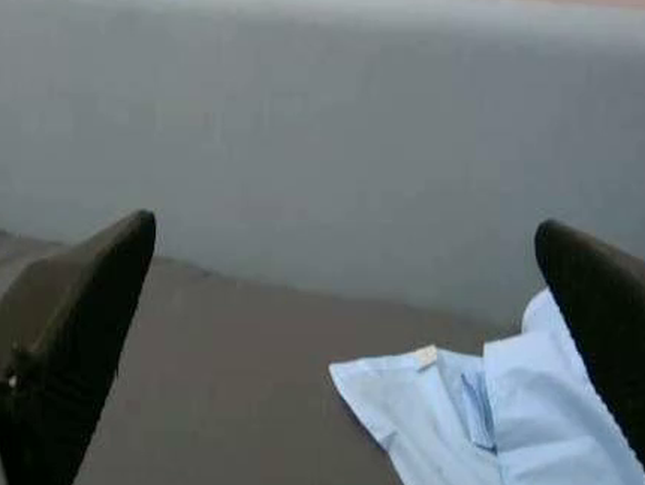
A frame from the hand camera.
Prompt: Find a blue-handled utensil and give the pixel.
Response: can't see any blue-handled utensil

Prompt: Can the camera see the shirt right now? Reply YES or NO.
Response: YES

